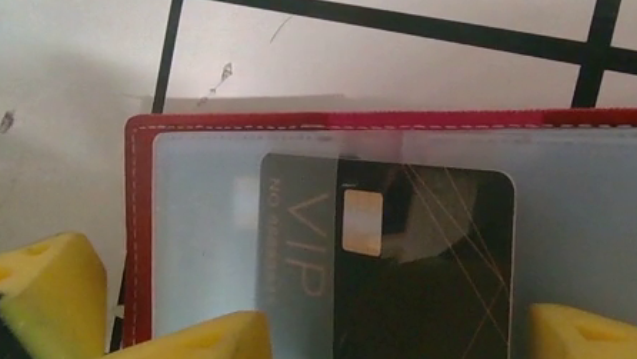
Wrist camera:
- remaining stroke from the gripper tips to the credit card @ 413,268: 1.0 cm
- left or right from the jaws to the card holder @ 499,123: Right
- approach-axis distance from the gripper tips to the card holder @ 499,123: 2.0 cm
